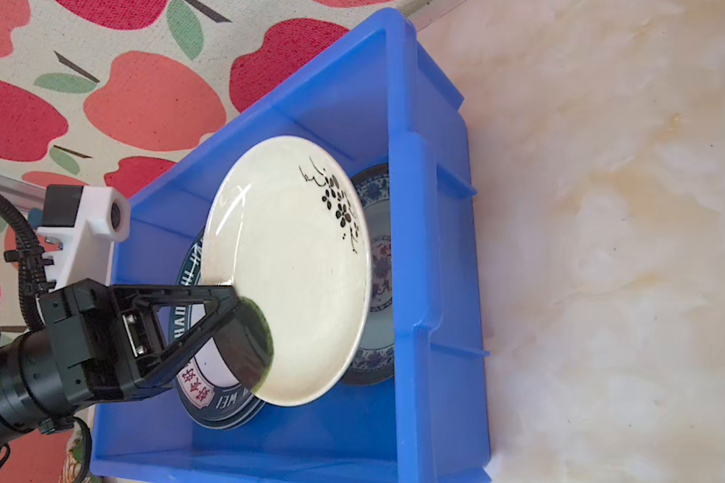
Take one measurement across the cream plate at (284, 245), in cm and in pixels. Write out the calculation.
Physical size ≈ 14.7 cm
Edge pixels: (241, 157), (343, 372)
Size in the image = √((343 − 241)² + (372 − 157)²) = 238 px
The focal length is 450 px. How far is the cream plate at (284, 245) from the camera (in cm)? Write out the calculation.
Distance = focal length × physical size / size in the image = 450 × 14.7 / 238 = 27.8 cm
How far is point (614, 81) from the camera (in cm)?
25.3
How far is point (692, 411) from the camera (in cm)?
20.6
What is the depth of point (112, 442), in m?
0.416
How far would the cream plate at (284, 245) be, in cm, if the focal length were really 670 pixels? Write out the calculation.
Distance = focal length × physical size / size in the image = 670 × 14.7 / 238 = 41.4 cm
